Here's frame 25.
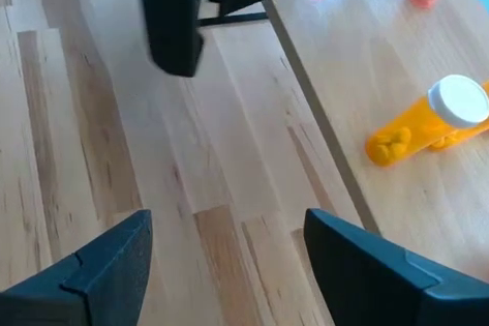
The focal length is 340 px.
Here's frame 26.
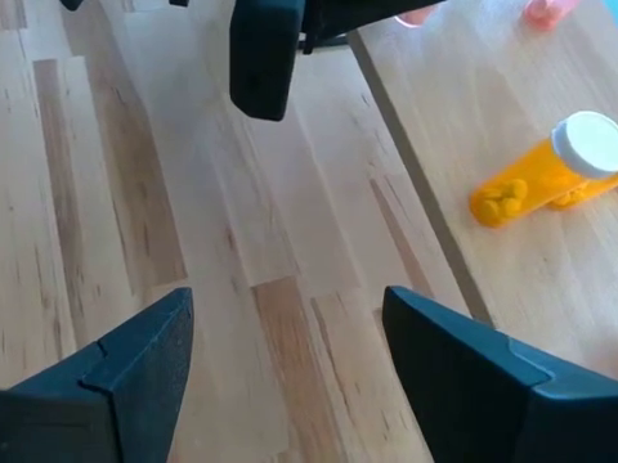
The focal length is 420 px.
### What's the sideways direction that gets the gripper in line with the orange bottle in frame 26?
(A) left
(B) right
B

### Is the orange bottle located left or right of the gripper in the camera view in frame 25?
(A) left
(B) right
B

